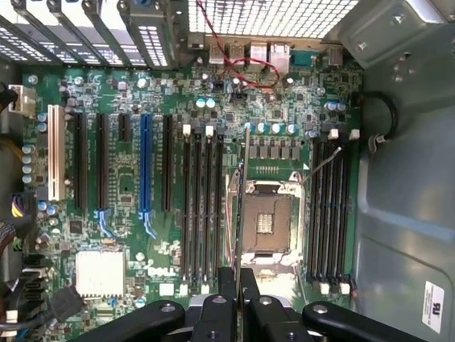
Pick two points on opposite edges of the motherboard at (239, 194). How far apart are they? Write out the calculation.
Actual span ≈ 30.6 cm
Endpoints: (37, 207), (356, 188)
Apparent span = sqrt((356 - 37)^2 + (207 - 188)^2) = 320 px
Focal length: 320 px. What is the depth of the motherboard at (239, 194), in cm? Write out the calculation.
Distance = focal length * actual span / apparent span = 320 * 30.6 / 320 = 30.6 cm
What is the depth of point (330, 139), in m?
0.292
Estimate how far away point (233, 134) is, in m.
0.304
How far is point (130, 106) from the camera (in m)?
0.298
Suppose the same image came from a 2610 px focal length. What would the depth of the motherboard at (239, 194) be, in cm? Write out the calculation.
Distance = focal length * actual span / apparent span = 2610 * 30.6 / 320 = 249.6 cm
